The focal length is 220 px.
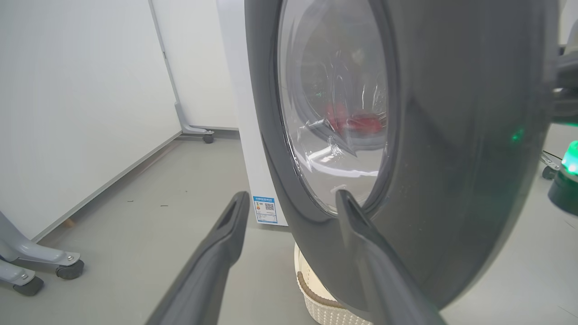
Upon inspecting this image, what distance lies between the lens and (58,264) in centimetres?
45.7

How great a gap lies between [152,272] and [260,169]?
343mm

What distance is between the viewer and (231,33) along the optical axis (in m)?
0.406

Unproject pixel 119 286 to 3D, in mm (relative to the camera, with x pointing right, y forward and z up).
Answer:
(-366, 456, -245)

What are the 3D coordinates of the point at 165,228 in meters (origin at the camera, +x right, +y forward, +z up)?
(-0.339, 0.596, -0.153)

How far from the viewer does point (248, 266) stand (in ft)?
1.789

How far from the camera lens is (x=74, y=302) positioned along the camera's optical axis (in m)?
0.415

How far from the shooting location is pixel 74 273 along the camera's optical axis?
45.1cm

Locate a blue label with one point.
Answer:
(264,210)

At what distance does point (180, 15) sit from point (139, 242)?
0.950 m

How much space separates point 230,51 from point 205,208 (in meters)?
0.455

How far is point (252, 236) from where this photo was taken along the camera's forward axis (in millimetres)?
612

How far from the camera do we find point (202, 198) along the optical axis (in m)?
0.708

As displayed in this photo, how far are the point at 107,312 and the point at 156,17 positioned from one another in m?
1.142

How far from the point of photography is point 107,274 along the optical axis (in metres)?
0.471
